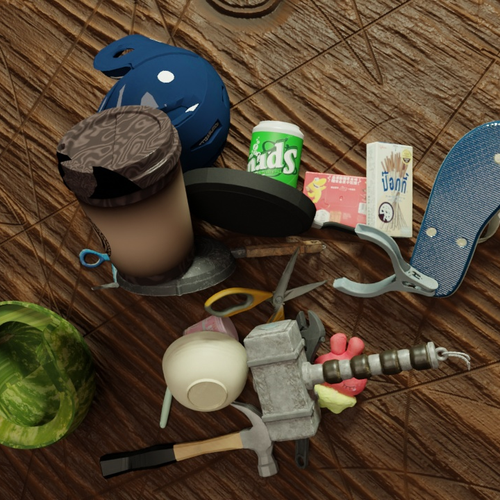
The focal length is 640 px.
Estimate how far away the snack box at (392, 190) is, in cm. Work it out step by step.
Edges: (390, 143), (389, 236)
Real size parallel to the image plane ≈ 15.0 cm
Apparent size = √((390 − 389)² + (236 − 143)²) = 93 px
Distance = focal length × real size / apparent size = 640 × 15.0 / 93 = 103.2 cm
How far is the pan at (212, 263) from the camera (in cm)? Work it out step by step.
Edges: (102, 287), (323, 247)
Real size parallel to the image plane ≈ 37.6 cm
Apparent size = √((323 − 102)² + (287 − 247)²) = 225 px
Distance = focal length × real size / apparent size = 640 × 37.6 / 225 = 107.0 cm
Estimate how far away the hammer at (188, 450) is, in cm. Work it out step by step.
Edges: (100, 457), (273, 456)
Real size parallel to the image plane ≈ 30.8 cm
Apparent size = √((273 − 100)² + (457 − 456)²) = 173 px
Distance = focal length × real size / apparent size = 640 × 30.8 / 173 = 113.9 cm
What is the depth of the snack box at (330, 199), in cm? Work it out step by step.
Edges: (303, 192), (366, 192)
Real size parallel to the image plane ≈ 10.7 cm
Apparent size = 366 − 303 = 63 px
Distance = focal length × real size / apparent size = 640 × 10.7 / 63 = 108.7 cm
